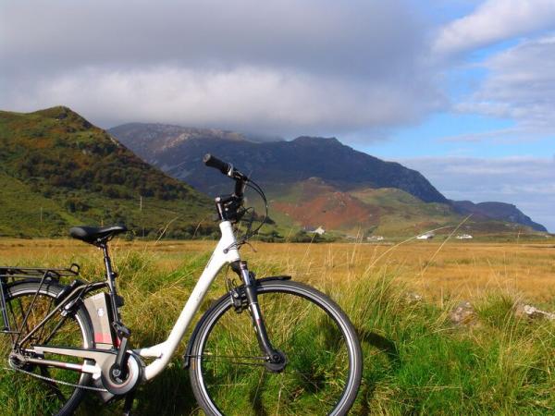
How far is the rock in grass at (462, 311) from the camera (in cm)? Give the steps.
Opposite edges: (449, 313), (475, 313)
Actual size ~ 28.7 cm
Size in the image = 475 - 449 = 26 px
Focal length ~ 590 px
Depth = focal length * actual size / size in the image = 590 * 28.7 / 26 = 651.3 cm
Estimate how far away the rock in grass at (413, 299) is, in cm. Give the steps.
Opposite edges: (405, 298), (423, 298)
Actual size ~ 19.2 cm
Size in the image = 423 - 405 = 18 px
Depth = focal length * actual size / size in the image = 590 * 19.2 / 18 = 629.3 cm
